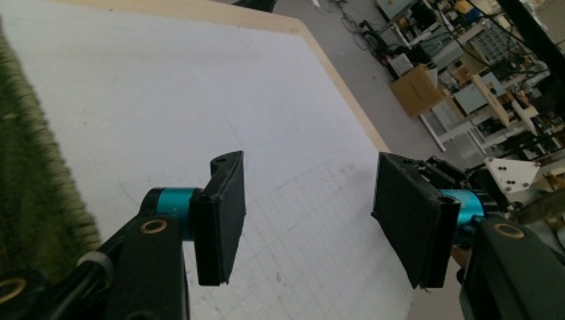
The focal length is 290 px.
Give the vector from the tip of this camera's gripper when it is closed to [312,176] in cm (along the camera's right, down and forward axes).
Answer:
(3.2, 1.6, 29.5)

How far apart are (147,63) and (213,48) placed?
114 mm

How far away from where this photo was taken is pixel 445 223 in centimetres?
7.0

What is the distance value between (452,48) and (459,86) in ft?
3.15

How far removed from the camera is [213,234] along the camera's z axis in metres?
0.07

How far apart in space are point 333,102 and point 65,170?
0.50 meters

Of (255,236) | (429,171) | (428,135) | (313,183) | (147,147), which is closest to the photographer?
(147,147)

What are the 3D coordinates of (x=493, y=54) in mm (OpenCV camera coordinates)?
(2796, -1405, 3799)

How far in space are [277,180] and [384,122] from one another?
239.3 centimetres

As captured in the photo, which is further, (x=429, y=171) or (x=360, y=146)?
(x=360, y=146)

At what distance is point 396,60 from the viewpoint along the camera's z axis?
3.22m

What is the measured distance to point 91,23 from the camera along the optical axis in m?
0.29

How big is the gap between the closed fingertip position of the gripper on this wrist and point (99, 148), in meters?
0.21

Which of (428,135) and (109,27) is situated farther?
(428,135)

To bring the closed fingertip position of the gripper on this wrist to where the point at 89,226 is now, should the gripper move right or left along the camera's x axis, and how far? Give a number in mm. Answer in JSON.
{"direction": "left", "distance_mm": 80}

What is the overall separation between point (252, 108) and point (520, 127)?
5358 millimetres

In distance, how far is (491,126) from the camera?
13.932ft

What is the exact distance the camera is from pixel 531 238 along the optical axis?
62 mm

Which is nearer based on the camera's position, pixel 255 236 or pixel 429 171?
pixel 255 236

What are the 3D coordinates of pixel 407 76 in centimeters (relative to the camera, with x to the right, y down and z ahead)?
(127.5, -85.5, 295.3)

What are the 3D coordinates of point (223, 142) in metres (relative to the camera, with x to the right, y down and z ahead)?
(-0.068, -0.021, 0.331)

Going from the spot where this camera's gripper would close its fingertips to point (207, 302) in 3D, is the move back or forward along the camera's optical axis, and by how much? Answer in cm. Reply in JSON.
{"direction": "forward", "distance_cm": 12.3}

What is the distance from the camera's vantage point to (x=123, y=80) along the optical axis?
28.5 cm

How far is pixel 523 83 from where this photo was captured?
14.179ft

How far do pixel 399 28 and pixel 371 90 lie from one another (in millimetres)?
1601

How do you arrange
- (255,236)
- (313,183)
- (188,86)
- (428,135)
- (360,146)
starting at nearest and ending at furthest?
(255,236) → (188,86) → (313,183) → (360,146) → (428,135)

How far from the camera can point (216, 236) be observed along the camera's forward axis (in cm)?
7.4
